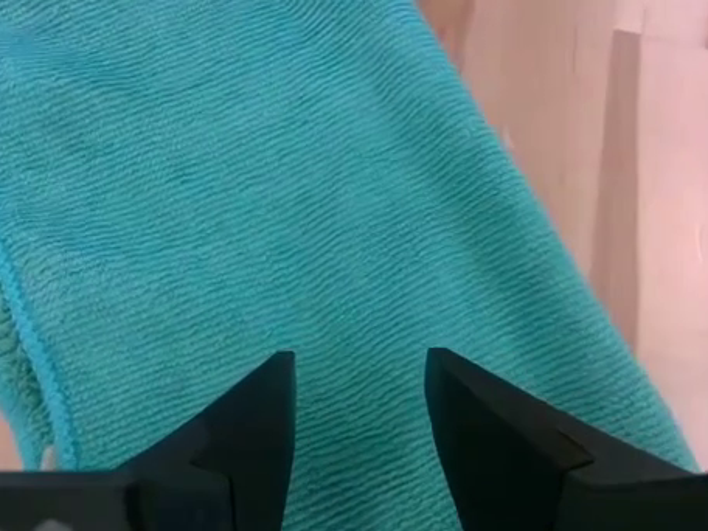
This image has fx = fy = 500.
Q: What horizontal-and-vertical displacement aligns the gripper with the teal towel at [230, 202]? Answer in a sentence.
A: It needs 1.2 inches to the left and 1.2 inches up.
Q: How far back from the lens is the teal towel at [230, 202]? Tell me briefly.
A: 5.2 inches from the camera.
